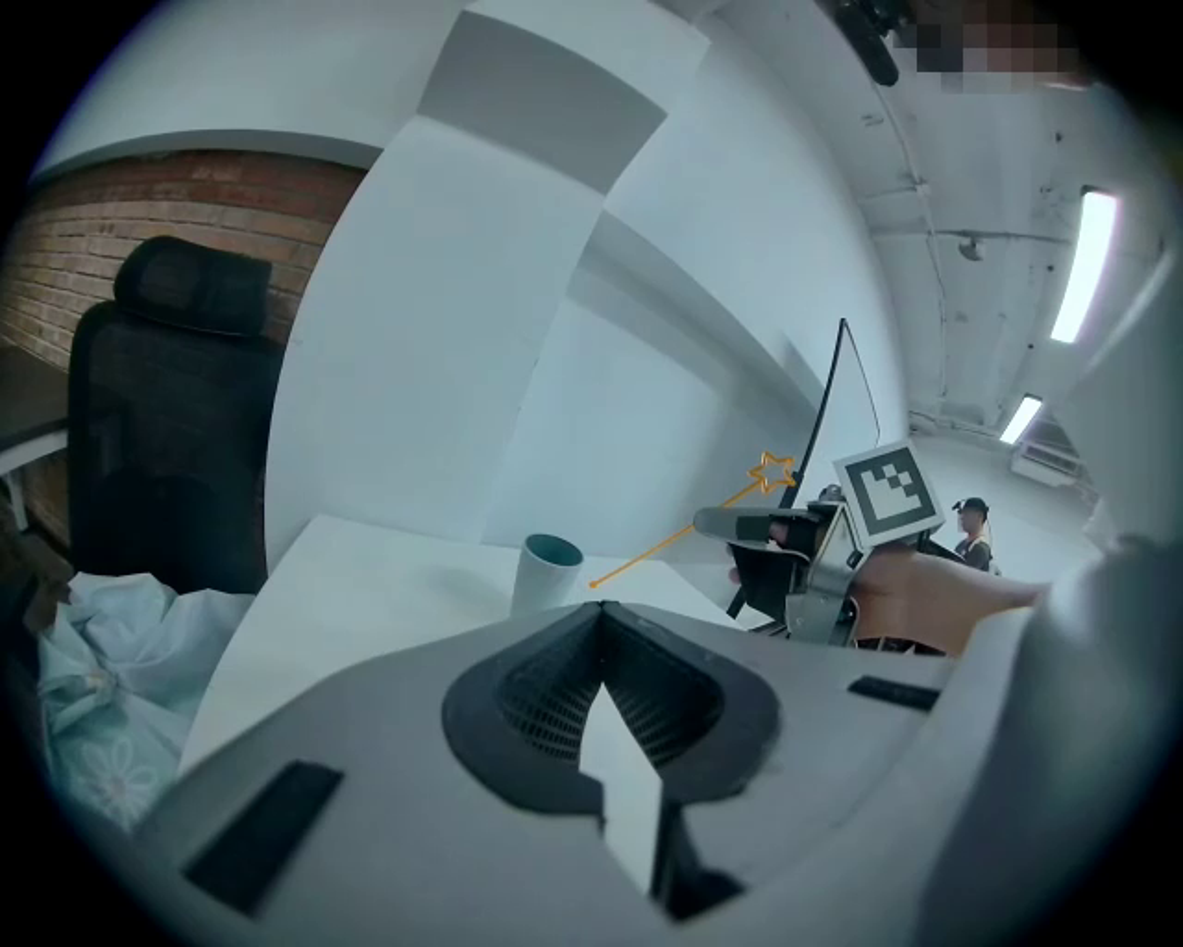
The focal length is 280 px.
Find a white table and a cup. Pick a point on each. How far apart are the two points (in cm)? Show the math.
White table: pixel (353, 576), depth ≈ 27.9 cm
Cup: pixel (549, 568), depth ≈ 30.4 cm
Gap in the image plane ≈ 25.9 cm
Depth gap = 30.4 - 27.9 = 2.5 cm
Distance = √(gap in the image plane² + depth gap²) = √(25.9² + 2.5²) = 26.0 cm
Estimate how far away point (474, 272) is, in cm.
37.2
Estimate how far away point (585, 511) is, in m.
0.81
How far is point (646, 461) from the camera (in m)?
0.85
